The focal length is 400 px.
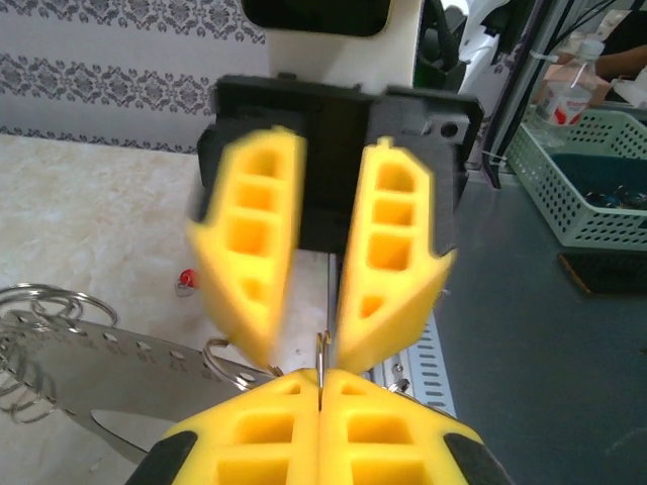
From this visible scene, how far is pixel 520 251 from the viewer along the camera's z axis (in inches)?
22.96

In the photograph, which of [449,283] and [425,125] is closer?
[425,125]

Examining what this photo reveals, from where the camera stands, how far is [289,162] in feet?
0.365

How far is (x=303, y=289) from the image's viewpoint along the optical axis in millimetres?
492

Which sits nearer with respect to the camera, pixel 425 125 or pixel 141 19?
pixel 425 125

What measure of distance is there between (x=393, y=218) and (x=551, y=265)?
1.837 feet

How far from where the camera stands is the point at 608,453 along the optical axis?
1.254ft

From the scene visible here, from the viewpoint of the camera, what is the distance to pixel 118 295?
17.95 inches

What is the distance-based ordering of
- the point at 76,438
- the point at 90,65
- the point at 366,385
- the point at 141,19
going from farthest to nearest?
the point at 90,65, the point at 141,19, the point at 76,438, the point at 366,385

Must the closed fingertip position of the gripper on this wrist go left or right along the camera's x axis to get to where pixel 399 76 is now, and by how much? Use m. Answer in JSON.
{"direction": "right", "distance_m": 0.027}

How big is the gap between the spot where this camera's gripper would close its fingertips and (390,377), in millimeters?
347

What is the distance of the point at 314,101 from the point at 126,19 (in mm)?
630

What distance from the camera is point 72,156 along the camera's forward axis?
640 mm

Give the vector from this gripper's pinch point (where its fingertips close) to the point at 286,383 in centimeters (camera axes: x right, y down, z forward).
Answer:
(-0.7, -0.5, -1.1)

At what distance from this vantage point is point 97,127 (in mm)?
726

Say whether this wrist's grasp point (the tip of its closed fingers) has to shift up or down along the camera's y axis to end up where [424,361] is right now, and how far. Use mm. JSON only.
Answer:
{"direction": "down", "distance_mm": 92}

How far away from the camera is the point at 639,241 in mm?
581

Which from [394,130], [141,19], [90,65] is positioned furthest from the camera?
[90,65]

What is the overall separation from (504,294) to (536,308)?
4.1cm

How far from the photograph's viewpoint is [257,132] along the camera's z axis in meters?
0.117

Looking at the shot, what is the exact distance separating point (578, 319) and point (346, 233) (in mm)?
476

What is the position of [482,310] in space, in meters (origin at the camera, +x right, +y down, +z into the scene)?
(0.207, 0.081, 0.495)

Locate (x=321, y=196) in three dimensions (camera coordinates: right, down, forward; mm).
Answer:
(2, -19, 153)

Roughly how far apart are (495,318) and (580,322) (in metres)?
0.113

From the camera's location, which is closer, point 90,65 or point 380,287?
point 380,287

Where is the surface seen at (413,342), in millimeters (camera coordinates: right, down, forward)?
(28, 28, 114)
